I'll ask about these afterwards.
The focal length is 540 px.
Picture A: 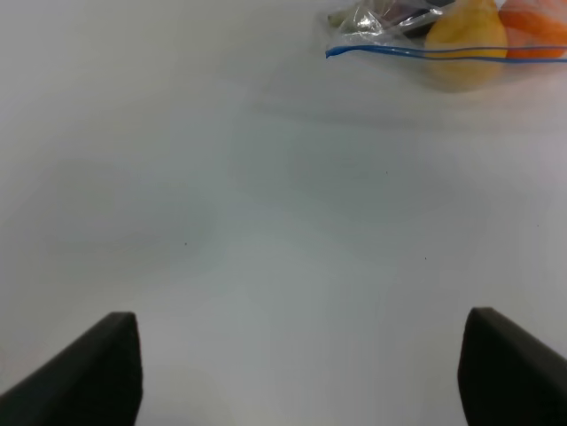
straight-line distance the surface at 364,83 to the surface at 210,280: 24.1 centimetres
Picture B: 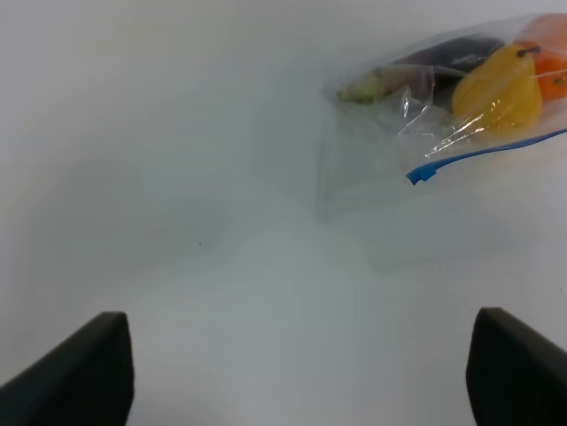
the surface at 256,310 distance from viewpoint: 34.6 centimetres
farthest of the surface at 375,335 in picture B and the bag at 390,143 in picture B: the bag at 390,143 in picture B
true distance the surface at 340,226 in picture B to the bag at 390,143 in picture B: 9.9 centimetres
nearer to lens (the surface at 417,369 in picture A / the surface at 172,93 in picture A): the surface at 417,369 in picture A
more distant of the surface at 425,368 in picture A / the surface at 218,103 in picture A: the surface at 218,103 in picture A
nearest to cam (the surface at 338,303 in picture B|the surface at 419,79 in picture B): the surface at 338,303 in picture B
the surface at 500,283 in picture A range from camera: 36.6 centimetres
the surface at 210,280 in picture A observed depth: 35.7 centimetres
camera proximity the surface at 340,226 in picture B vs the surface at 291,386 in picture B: the surface at 291,386 in picture B
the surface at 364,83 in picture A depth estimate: 48.9 centimetres
